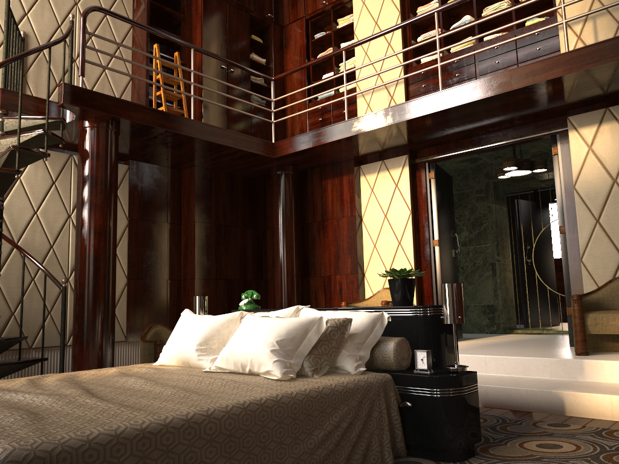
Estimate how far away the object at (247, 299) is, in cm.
365.3
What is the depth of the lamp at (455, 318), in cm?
243.0
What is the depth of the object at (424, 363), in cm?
238.2
